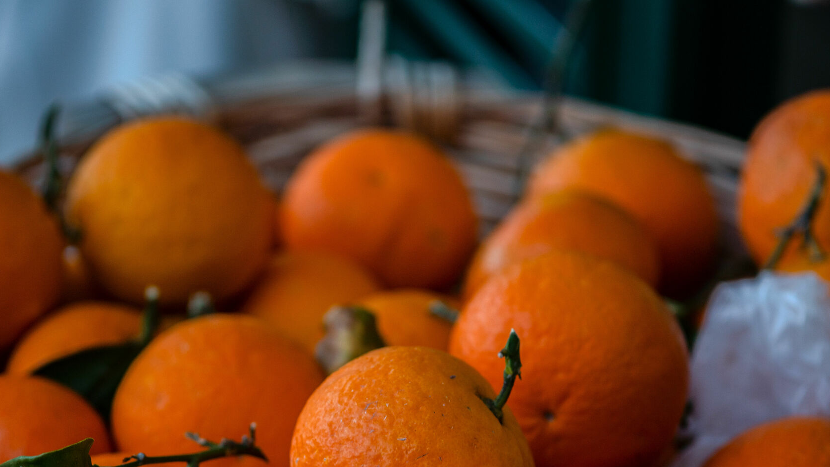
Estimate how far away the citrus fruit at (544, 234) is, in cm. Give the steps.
Opposite edges: (466, 275), (660, 262)
True size ≈ 6.8 cm
Apparent size = sqrt((660 - 466)^2 + (275 - 262)^2) = 194 px
Focal length ≈ 2960 px
Depth = focal length * true size / apparent size = 2960 * 6.8 / 194 = 103.8 cm
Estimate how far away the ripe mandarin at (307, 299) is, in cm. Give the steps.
Opposite edges: (243, 311), (380, 285)
True size ≈ 5.0 cm
Apparent size = sqrt((380 - 243)^2 + (311 - 285)^2) = 139 px
Depth = focal length * true size / apparent size = 2960 * 5.0 / 139 = 106.5 cm
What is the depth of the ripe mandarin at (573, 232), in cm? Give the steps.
Opposite edges: (467, 271), (659, 259)
True size ≈ 6.8 cm
Apparent size = sqrt((659 - 467)^2 + (271 - 259)^2) = 192 px
Depth = focal length * true size / apparent size = 2960 * 6.8 / 192 = 104.8 cm
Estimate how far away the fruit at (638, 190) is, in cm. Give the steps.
Opposite edges: (545, 157), (709, 266)
True size ≈ 7.5 cm
Apparent size = sqrt((709 - 545)^2 + (266 - 157)^2) = 197 px
Depth = focal length * true size / apparent size = 2960 * 7.5 / 197 = 112.7 cm
